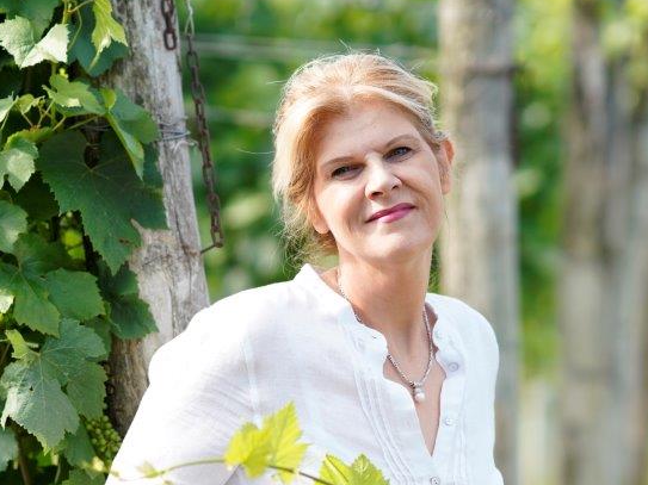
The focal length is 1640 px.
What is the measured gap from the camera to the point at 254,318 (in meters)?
2.08

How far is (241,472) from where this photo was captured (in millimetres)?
2098

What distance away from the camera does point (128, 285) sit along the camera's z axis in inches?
94.9

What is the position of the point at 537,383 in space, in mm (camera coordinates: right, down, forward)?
(1220, 806, 9404)

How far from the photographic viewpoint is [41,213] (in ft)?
7.88

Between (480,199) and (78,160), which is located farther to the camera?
(480,199)

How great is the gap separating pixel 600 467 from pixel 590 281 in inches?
25.4

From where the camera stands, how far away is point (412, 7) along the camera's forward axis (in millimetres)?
6333

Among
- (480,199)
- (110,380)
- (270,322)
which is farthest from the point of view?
(480,199)

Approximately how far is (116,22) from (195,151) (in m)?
3.15

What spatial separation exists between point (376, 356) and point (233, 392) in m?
0.21

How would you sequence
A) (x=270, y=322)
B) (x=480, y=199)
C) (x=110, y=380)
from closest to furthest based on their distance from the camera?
(x=270, y=322) < (x=110, y=380) < (x=480, y=199)

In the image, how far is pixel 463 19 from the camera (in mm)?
4105

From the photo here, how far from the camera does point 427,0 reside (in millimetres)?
6730

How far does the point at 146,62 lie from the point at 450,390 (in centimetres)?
68

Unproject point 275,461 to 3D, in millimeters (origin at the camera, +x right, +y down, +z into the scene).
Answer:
(-57, 257, 1909)

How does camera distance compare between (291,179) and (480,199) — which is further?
(480,199)

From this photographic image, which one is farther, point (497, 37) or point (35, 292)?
point (497, 37)

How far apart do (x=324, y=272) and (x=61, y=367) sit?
1.30 ft

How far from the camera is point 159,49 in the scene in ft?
8.08

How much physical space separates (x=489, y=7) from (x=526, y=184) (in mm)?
3362

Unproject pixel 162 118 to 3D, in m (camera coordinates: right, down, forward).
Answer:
(-0.24, -0.19, 2.46)

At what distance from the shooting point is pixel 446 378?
2243 millimetres
